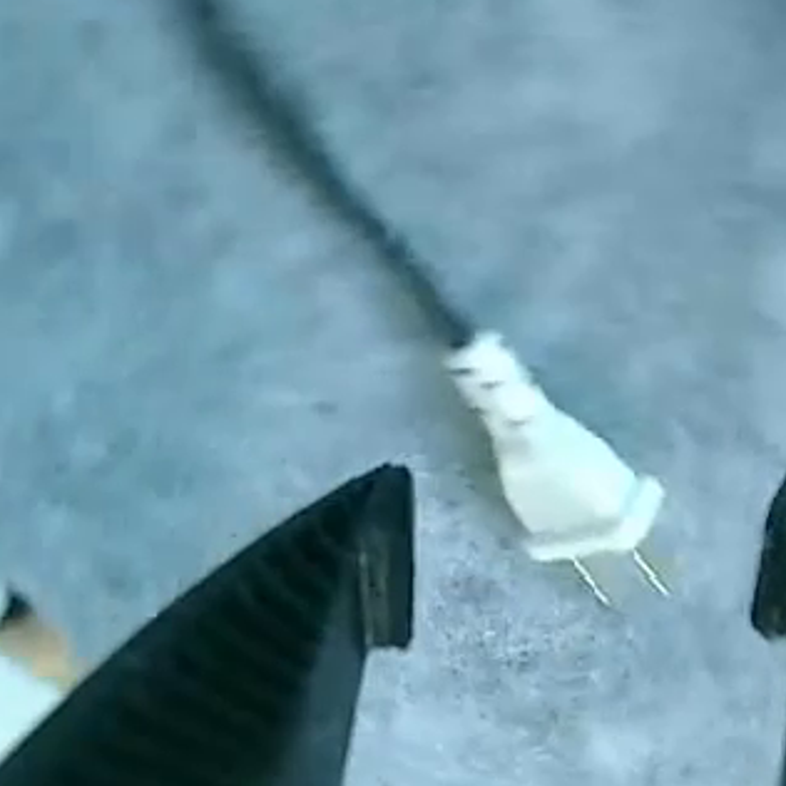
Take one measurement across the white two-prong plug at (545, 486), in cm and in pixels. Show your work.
True size ≈ 2.0 cm
Opposite edges: (518, 517), (594, 434)
Size in the image = sqrt((594 - 518)^2 + (517 - 434)^2) = 113 px
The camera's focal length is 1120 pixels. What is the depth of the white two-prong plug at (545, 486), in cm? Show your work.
Depth = focal length * true size / size in the image = 1120 * 2.0 / 113 = 19.8 cm
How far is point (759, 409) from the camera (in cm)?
18.3
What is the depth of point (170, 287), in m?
0.171
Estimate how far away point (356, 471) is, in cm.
18.5
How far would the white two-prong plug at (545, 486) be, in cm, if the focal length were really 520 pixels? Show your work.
Depth = focal length * true size / size in the image = 520 * 2.0 / 113 = 9.2 cm
